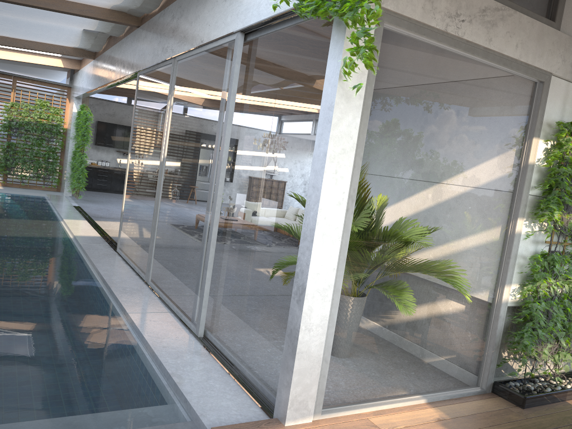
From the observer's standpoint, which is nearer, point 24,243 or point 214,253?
point 214,253

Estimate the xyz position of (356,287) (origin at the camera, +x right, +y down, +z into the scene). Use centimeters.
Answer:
(47, 49, 331)

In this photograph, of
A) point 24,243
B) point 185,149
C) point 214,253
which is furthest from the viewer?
point 24,243

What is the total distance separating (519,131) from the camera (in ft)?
12.8

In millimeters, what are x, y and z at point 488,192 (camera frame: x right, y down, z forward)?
(1564, -170, 3826)

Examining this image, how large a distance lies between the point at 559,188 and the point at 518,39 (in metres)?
1.21

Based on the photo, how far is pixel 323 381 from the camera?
3235mm

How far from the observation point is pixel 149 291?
18.9 feet

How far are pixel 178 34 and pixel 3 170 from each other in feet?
34.2

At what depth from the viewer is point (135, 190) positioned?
274 inches

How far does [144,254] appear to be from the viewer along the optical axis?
247 inches

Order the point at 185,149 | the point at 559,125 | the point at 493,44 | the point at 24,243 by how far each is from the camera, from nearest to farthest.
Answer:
1. the point at 493,44
2. the point at 559,125
3. the point at 185,149
4. the point at 24,243

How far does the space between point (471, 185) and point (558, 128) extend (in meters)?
0.87

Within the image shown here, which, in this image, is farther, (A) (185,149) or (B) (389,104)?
(A) (185,149)

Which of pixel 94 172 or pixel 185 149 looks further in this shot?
pixel 94 172

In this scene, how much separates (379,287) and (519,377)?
1906 mm

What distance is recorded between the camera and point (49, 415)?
301 cm

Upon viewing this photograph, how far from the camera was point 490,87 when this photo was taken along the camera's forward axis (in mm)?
3661

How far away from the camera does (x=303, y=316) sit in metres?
3.06

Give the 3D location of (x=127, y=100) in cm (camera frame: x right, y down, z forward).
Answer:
(-540, -387, 1688)

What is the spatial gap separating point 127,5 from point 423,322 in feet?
18.9

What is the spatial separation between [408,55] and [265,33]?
1316 millimetres

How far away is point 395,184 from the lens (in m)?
3.34
